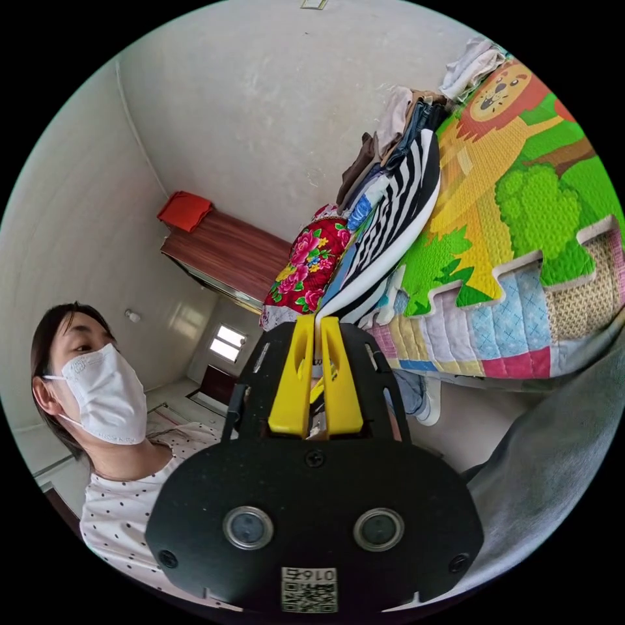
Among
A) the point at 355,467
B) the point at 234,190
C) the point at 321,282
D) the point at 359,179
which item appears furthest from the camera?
the point at 234,190

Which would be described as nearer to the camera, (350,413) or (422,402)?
(350,413)

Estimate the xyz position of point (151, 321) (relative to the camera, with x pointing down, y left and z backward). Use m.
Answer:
(0.069, 3.036, -2.644)

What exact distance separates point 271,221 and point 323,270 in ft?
3.797

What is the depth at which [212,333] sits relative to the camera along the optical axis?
15.967ft

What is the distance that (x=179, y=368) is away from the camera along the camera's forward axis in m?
4.015

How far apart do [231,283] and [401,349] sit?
6.154 ft

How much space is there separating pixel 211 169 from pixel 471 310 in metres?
2.126

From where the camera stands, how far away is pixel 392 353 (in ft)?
1.069

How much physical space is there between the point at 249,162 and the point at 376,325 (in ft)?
5.394

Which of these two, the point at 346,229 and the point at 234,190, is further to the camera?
the point at 234,190

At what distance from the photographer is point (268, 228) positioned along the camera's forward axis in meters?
1.910

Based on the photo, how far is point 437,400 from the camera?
2.245ft

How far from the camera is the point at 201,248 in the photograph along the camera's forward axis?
1.764 meters

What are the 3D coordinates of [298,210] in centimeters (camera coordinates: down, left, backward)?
(-98.5, 14.1, -153.2)

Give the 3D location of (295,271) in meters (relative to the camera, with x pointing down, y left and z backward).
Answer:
(-0.327, 0.126, -1.270)

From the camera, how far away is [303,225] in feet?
5.098

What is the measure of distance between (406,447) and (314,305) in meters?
1.001

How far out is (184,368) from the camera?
4.269 m

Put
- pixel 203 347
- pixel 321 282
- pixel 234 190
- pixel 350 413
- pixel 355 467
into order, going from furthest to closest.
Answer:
pixel 203 347, pixel 234 190, pixel 321 282, pixel 350 413, pixel 355 467

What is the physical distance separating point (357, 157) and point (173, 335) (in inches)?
179.01

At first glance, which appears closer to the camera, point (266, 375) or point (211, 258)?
point (266, 375)

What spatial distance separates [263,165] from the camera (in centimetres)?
114.4
